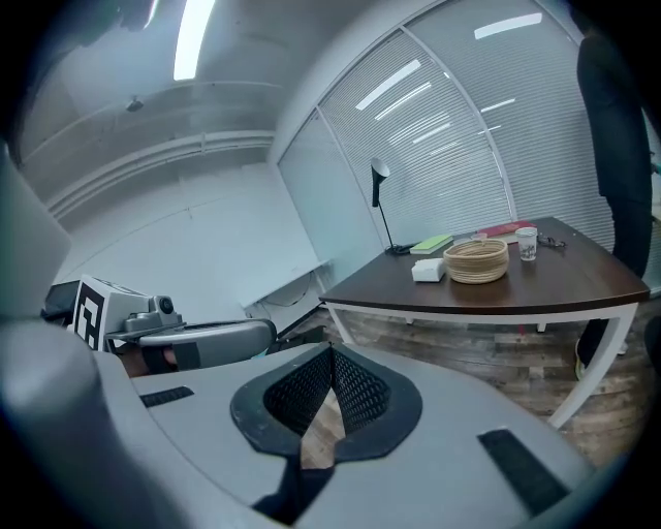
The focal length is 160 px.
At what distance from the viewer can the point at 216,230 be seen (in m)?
1.633

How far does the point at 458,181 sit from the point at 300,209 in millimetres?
1834

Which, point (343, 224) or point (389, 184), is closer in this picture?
point (389, 184)

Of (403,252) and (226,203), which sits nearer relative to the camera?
(403,252)

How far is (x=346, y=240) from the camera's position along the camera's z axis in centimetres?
172.7

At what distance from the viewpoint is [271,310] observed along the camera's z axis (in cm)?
179.6

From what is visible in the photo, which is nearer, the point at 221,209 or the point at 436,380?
the point at 436,380

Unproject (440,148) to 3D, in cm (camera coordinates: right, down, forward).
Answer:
(71.9, -78.1, 76.3)

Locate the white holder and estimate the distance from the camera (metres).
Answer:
[428,272], 0.489 metres

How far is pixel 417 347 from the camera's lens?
1044 millimetres

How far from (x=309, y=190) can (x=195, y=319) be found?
6.708 ft

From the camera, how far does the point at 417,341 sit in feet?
3.607

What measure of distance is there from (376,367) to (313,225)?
2.057m

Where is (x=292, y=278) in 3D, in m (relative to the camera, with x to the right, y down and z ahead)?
(-0.458, 0.146, 1.793)

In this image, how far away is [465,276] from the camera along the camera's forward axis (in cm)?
38.2

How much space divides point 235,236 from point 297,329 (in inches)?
55.83

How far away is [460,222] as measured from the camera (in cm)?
88.2

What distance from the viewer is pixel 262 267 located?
6.149 ft
